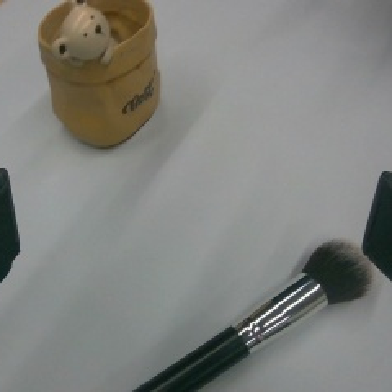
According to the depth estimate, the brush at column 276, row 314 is 7.4 in from the camera.
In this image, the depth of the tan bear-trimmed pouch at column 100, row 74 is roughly 8.3 in.
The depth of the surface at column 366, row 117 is 11.2 in.
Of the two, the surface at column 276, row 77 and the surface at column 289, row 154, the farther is the surface at column 276, row 77.
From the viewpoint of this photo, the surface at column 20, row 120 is 11.1 in away.
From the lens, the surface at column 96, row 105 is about 9.0 in away.
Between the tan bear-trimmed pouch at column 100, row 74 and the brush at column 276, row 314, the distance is 6.7 in.
